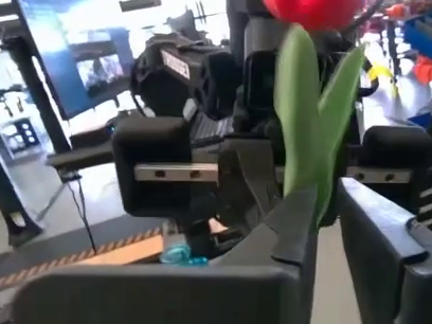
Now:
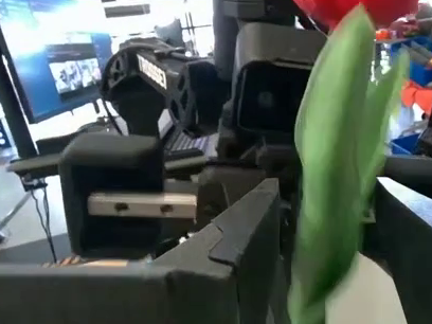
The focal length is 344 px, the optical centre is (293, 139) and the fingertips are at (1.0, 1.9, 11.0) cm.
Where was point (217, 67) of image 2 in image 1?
[233, 56]
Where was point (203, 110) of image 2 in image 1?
[223, 95]
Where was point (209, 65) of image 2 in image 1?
[226, 54]
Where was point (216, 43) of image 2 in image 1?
[231, 36]
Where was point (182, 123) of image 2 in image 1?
[205, 107]
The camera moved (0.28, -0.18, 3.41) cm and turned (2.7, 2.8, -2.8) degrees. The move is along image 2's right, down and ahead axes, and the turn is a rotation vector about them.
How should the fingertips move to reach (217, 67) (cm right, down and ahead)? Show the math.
In image 1: (233, 56)
Lens distortion: small
Corrected for the turn = (233, 56) rotated by (-2.7, -2.8, 2.8) degrees = (220, 69)
Shift in x = 220 − 217 = 3 px, too small to triangulate
Estimated depth ≈ 23.4 cm
Right of the camera = (x − centre x) × depth / focal length = (217 − 293) × 23.4 / 344 = -5.2 cm
Down from the camera = (y − centre y) × depth / focal length = (67 − 139) × 23.4 / 344 = -4.9 cm
Offset = (right, down, depth) − fingertips = (-5.2, -4.9, 23.4) − (1.0, 1.9, 11.0) = (-6.2, -6.8, 12.4) cm
Between the fingers? no
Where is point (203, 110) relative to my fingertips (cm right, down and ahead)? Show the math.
In image 1: (223, 95)
Lens distortion: small
Corrected for the turn = (223, 95) rotated by (-2.7, -2.8, 2.8) degrees = (208, 107)
Shift in x = 208 − 203 = 5 px, too small to triangulate
Estimated depth ≈ 26.8 cm
Right of the camera = (x − centre x) × depth / focal length = (203 − 293) × 26.8 / 344 = -7.0 cm
Down from the camera = (y − centre y) × depth / focal length = (110 − 139) × 26.8 / 344 = -2.3 cm
Offset = (right, down, depth) − fingertips = (-7.0, -2.3, 26.8) − (1.0, 1.9, 11.0) = (-8.0, -4.2, 15.8) cm
Between the fingers? no
